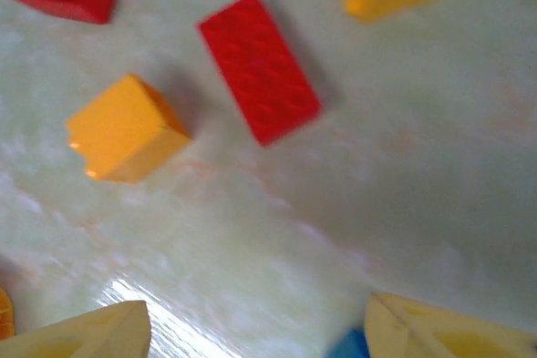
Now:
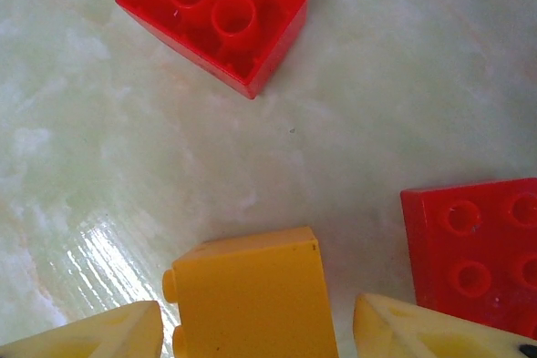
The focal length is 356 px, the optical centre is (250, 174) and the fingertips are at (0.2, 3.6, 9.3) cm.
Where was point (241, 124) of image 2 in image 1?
[107, 45]
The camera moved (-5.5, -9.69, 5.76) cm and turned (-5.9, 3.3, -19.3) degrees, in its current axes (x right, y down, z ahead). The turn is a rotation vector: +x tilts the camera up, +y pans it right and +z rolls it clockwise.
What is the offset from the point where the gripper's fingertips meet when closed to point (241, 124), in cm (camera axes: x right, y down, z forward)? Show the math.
Match in image 1: (107, 45)
Lens distortion: small
Without the rotation = (107, 45) rotated by (5.9, -3.3, 19.3) degrees = (136, -49)
Shift in y = -49 − 124 = -173 px
Pixels from centre = -49 − 174 = -223 px
Depth = (focal length × move down − pixels from centre × move ahead) / shift = (356 × (-9.69) − (-223) × 5.76) / (-173) = (-3449.64 − (-1284.48)) / (-173) = -2165.16 / (-173) = 12.5 cm
Right of the camera = (x − centre x) × depth / focal length = (241 − 250) × 12.5 / 356 = -0.3 cm
Down from the camera = (y − centre y) × depth / focal length = (124 − 174) × 12.5 / 356 = -1.8 cm
Offset = (right, down, depth) − fingertips = (-0.3, -1.8, 12.5) − (0.2, 3.6, 9.3) = (-0.5, -5.4, 3.2) cm
Between the fingers? no
